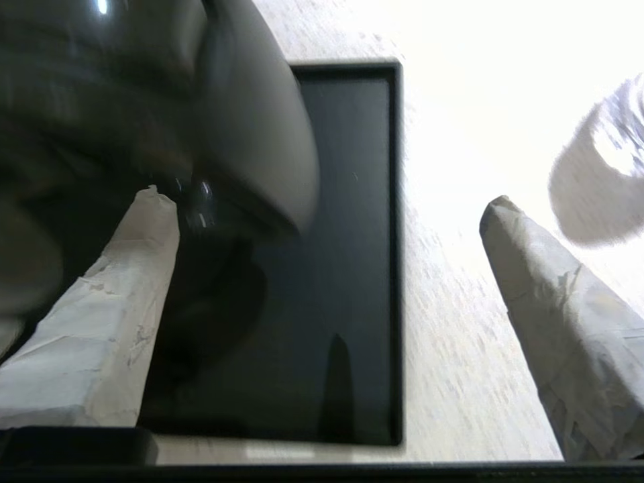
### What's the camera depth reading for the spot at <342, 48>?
277 mm

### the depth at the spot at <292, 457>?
245 mm

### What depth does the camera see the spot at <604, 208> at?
256 mm

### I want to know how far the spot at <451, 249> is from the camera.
255 mm

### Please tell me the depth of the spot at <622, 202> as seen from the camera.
256 mm

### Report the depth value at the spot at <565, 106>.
265 mm

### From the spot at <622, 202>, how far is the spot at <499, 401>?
134 mm

